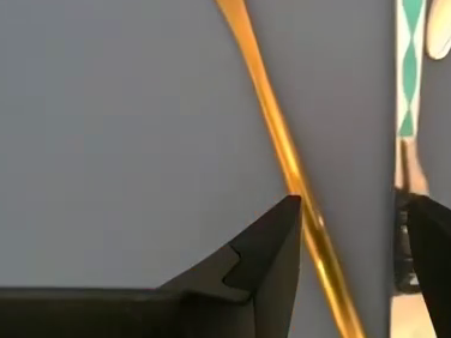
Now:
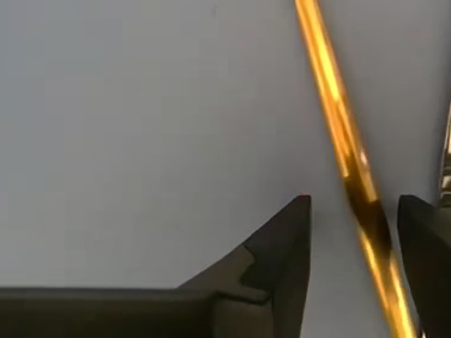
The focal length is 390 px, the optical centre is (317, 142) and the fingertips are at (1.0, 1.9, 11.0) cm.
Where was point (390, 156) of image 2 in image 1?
[345, 224]
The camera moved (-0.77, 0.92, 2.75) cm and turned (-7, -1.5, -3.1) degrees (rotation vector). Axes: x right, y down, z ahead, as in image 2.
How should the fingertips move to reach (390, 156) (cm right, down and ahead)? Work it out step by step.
Match in image 1: (345, 224)
Lens distortion: small
With the camera's turn undone = (345, 224) rotated by (7, 1.5, 3.1) degrees = (352, 177)
Shift in x = 352 - 390 = -38 px
Pixels from centre = 352 - 317 = 35 px
Depth = (focal length × move right - pixels from centre × move ahead) / shift = (390 × (-0.77) - 35 × 2.75) / (-38) = (-300.3 - 96.25) / (-38) = -396.55 / (-38) = 10.4 cm
Right of the camera = (x - centre x) × depth / focal length = (390 - 317) × 10.4 / 390 = 1.9 cm
Down from the camera = (y - centre y) × depth / focal length = (156 - 142) × 10.4 / 390 = 0.4 cm
From the fingertips = (right, down, depth) - fingertips = (1.9, 0.4, 10.4) - (1.0, 1.9, 11.0) = (0.9, -1.5, -0.6) cm
Between the fingers? maybe
